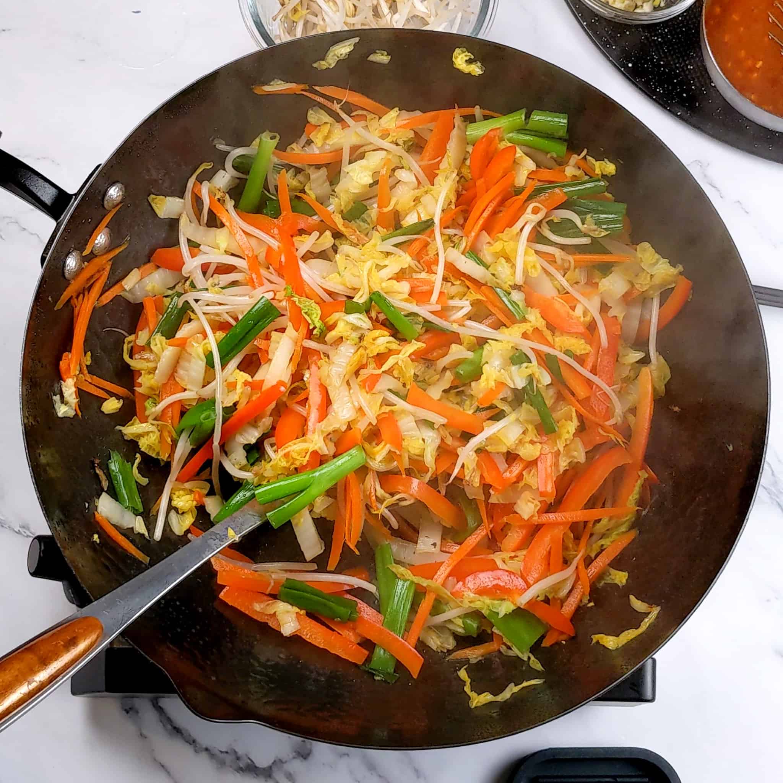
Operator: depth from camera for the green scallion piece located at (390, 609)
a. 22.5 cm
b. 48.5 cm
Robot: b. 48.5 cm
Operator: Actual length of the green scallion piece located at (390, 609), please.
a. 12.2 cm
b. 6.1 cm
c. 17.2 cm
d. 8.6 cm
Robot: b. 6.1 cm
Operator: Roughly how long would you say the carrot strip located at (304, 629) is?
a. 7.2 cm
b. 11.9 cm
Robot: a. 7.2 cm
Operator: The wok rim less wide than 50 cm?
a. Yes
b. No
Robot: a. Yes
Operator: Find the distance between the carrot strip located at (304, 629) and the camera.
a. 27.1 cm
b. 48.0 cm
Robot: b. 48.0 cm
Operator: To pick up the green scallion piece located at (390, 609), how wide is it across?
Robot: 1.3 cm
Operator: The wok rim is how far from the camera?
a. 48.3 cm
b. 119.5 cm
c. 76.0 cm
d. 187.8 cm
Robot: a. 48.3 cm
